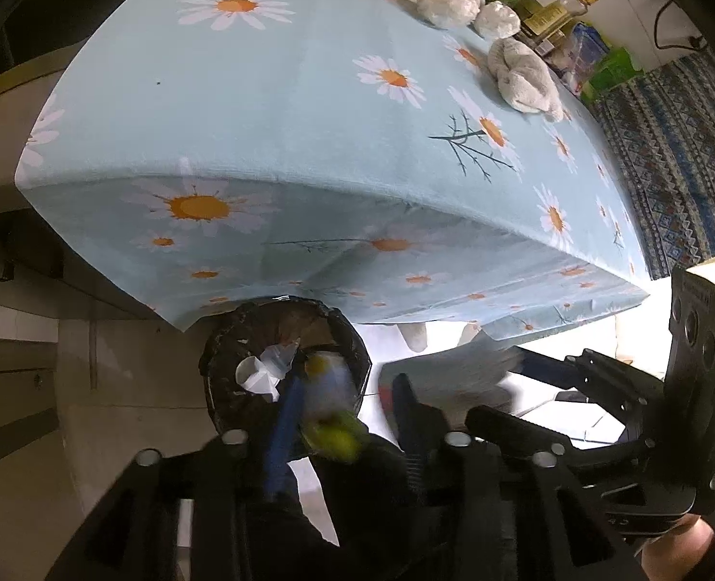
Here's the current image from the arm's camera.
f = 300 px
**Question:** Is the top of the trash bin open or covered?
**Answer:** Open at the top

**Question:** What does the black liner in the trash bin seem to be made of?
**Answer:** It seems to be made of thin plastic.

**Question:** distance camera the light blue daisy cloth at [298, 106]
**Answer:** 100 millimetres

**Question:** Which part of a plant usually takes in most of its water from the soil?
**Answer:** The roots usually take in most of a plant's water.

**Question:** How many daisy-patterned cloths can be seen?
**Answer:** There is one daisy-patterned cloth.

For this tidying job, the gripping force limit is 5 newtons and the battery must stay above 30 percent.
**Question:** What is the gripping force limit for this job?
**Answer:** The gripping force limit is 5 newtons.

